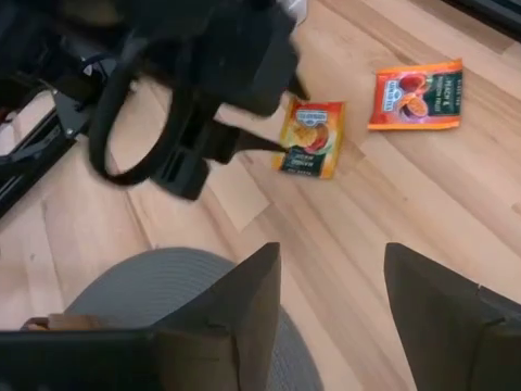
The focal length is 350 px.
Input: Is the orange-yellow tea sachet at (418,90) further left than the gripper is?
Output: No.
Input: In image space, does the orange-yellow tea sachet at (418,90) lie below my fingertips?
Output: No.
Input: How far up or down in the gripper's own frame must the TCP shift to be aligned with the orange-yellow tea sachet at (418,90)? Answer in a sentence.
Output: The up/down move of the end effector in its own frame that lines it up with the orange-yellow tea sachet at (418,90) is 0.035 metres up.
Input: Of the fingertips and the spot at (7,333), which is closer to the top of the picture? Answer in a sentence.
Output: The fingertips are nearer the top of the picture than the spot at (7,333).
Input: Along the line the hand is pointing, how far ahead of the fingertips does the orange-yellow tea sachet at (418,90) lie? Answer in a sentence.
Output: Moving straight along its axis, the tool tip reaches the level of the orange-yellow tea sachet at (418,90) after 0.225 metres.
